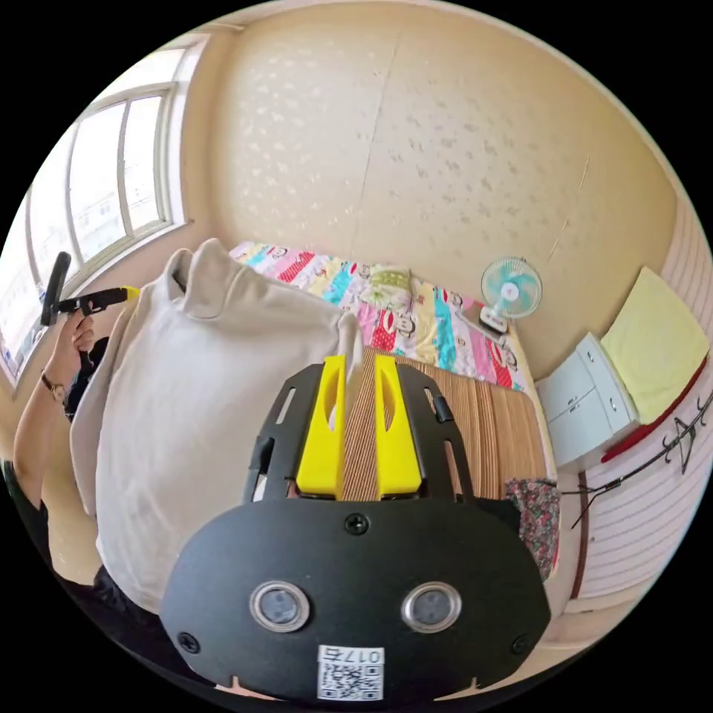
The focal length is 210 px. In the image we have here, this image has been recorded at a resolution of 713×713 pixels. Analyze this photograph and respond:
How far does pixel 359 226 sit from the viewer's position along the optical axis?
1290 mm

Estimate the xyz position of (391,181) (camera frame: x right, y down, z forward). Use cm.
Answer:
(21.9, -116.5, 101.9)

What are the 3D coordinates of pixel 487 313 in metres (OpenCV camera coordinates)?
(0.914, -0.364, 1.278)

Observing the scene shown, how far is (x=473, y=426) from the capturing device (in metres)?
0.742

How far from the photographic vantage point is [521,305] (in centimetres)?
100.5

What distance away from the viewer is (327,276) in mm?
1302

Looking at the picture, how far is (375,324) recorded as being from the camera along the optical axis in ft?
3.485

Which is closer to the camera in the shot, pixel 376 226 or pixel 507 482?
pixel 507 482

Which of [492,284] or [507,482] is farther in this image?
[492,284]

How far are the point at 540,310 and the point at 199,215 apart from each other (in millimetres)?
3011

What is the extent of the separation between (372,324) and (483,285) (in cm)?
80.3

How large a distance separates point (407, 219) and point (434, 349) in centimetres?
90.9

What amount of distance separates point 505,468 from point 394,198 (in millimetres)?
1583

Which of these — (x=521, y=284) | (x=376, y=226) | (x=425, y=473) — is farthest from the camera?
(x=376, y=226)

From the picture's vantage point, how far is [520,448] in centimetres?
68.2

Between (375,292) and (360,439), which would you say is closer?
(360,439)

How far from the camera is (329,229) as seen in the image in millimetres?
1353

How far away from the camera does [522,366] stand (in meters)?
1.023

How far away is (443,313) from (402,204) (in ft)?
2.528

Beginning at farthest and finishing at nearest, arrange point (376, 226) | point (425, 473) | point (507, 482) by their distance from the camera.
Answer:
point (376, 226), point (507, 482), point (425, 473)

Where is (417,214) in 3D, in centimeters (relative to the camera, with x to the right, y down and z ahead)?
(39.7, -98.9, 113.5)

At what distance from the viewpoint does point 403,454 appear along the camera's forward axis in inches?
2.71
